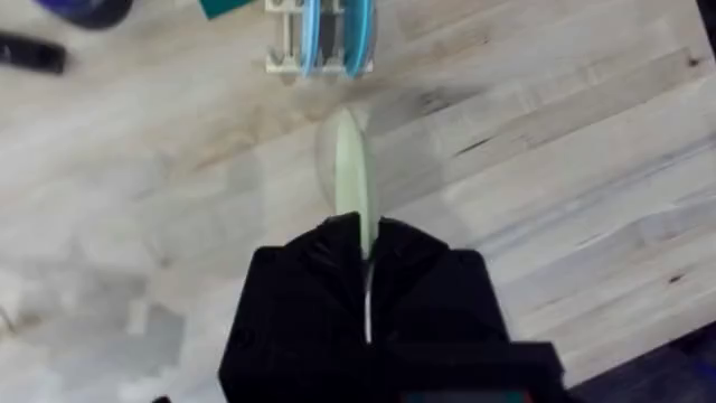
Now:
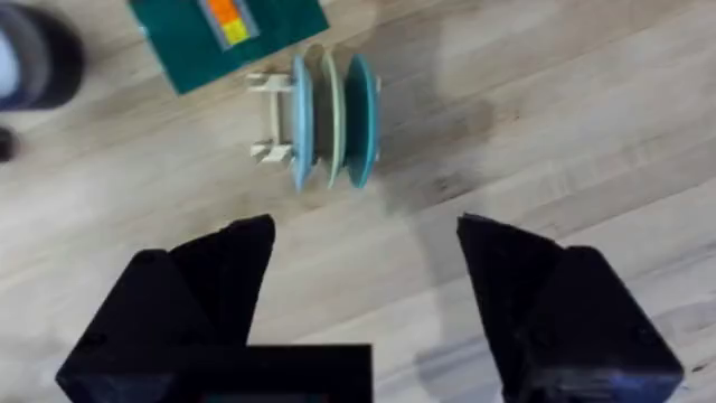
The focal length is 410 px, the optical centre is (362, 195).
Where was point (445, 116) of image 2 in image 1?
[427, 40]
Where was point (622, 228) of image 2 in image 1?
[585, 140]
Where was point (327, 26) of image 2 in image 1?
out of view
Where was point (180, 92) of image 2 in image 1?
[210, 16]
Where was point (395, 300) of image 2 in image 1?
[389, 206]
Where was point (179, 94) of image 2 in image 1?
[209, 18]
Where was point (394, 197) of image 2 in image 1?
[386, 109]
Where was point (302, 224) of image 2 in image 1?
[306, 133]
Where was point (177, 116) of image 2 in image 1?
[205, 38]
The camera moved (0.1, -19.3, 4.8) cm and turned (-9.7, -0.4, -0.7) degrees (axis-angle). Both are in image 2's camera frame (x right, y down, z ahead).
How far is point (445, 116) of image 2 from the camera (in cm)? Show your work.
Same point in image 1: (427, 40)
Lens distortion: small
Without the rotation = (427, 40) rotated by (9.7, 0.4, 0.7) degrees = (438, -45)
Parallax in y = -45 - 116 = -161 px
Pixels from centre = -45 - 195 = -240 px
Depth = (focal length * move down - pixels from centre * move ahead) / parallax = (410 * (-19.3) - (-240) * 4.8) / (-161) = (-7913 - (-1152)) / (-161) = -6761 / (-161) = 42.0 cm
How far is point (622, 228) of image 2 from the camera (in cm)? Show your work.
Same point in image 1: (585, 140)
Lens distortion: small
Without the rotation = (585, 140) rotated by (9.7, 0.4, 0.7) degrees = (598, 70)
Parallax in y = 70 - 228 = -158 px
Pixels from centre = 70 - 195 = -125 px
Depth = (focal length * move down - pixels from centre * move ahead) / parallax = (410 * (-19.3) - (-125) * 4.8) / (-158) = (-7913 - (-600)) / (-158) = -7313 / (-158) = 46.3 cm
